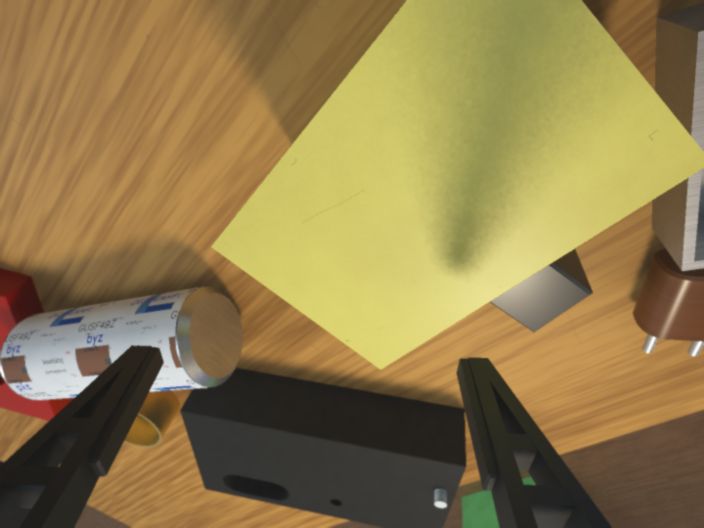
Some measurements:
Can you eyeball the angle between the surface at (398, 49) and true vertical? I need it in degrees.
90

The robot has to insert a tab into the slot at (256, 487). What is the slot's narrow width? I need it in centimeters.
2.4

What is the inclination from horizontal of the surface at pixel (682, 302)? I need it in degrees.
5

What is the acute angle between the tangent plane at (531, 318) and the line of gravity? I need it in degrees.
90

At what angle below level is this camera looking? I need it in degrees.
52

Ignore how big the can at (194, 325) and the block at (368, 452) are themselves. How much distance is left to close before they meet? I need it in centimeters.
1.9

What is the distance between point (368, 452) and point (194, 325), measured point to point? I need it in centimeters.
12.2

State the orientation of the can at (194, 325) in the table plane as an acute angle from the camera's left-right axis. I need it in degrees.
18

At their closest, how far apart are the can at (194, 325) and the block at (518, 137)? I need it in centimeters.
8.9

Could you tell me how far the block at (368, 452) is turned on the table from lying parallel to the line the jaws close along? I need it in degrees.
1

